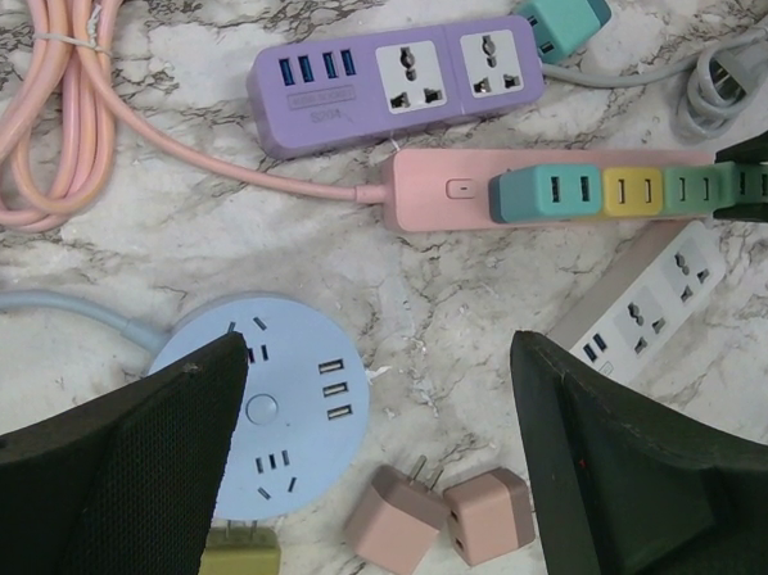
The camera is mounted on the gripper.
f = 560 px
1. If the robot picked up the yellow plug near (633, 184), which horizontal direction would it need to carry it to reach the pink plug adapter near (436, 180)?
left
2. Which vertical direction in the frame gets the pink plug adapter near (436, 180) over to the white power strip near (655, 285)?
down
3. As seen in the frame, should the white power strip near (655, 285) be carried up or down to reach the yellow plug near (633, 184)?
up
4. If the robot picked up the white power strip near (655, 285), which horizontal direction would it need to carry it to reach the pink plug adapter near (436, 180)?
left
